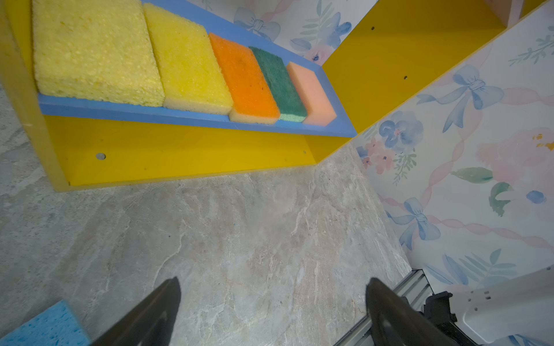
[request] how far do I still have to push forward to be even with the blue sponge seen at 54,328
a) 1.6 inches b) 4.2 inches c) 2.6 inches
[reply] a)
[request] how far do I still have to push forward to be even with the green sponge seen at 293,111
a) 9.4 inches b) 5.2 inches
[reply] a)
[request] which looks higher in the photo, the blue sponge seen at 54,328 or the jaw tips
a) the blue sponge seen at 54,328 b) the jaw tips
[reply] b)
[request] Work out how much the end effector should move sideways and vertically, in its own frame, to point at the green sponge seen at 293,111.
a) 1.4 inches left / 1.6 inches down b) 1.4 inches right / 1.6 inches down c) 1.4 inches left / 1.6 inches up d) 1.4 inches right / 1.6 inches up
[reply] d)
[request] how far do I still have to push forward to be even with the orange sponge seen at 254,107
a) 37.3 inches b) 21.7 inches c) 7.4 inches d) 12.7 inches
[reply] c)
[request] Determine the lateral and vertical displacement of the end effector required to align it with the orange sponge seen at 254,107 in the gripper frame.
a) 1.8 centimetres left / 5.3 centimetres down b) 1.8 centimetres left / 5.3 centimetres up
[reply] b)
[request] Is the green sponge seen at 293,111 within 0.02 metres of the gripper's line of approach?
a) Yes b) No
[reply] b)
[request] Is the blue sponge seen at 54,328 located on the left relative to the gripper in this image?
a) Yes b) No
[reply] a)
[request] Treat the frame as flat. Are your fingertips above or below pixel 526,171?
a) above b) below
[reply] b)
